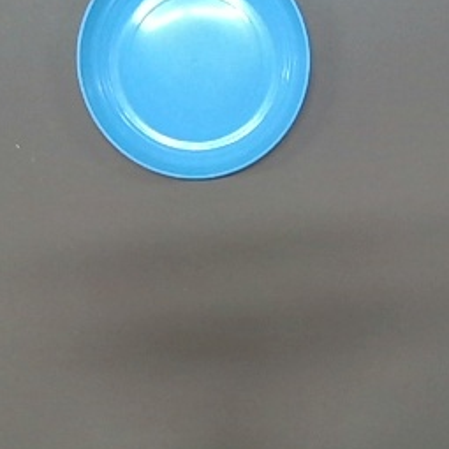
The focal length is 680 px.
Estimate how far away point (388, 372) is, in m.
0.665
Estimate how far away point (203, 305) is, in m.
0.652
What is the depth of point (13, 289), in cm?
65.3
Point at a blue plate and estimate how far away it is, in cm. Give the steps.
Location: (192, 44)
Endpoints: (78, 59), (309, 59)
Size in the image = 309 - 78 = 231 px
Real size: about 19.6 cm
Distance from the camera = focal length * real size / size in the image = 680 * 19.6 / 231 = 57.7 cm
